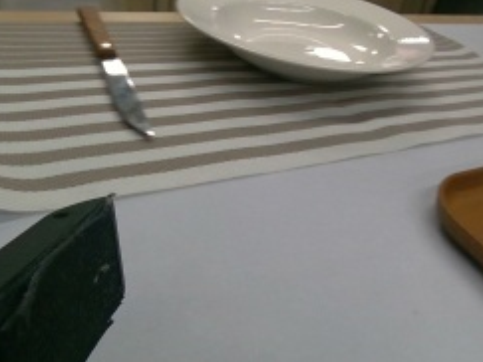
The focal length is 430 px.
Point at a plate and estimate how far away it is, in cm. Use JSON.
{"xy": [311, 32], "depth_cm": 40.4}
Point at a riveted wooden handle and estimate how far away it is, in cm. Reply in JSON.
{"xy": [90, 16], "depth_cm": 34.5}
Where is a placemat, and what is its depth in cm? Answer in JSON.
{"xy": [245, 122], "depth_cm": 27.3}
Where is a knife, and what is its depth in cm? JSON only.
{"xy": [120, 84], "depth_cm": 28.3}
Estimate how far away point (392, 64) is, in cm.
31.9
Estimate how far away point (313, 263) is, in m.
0.190
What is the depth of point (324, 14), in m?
0.417
